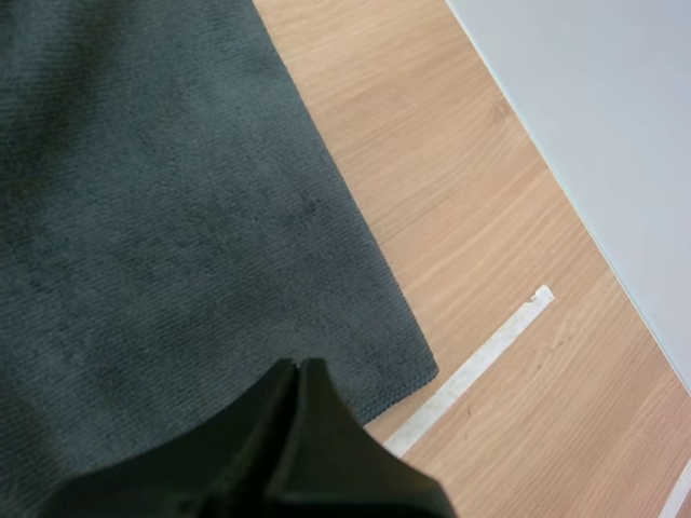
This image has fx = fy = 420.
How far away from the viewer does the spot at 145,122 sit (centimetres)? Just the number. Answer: 17.9
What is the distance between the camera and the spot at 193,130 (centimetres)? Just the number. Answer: 18.8
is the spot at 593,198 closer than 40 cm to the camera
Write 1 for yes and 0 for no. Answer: 1
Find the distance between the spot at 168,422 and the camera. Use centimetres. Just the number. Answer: 15.7
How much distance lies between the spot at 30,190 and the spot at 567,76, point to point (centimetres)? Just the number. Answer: 29.3
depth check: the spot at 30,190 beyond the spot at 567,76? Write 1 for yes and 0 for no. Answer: 0
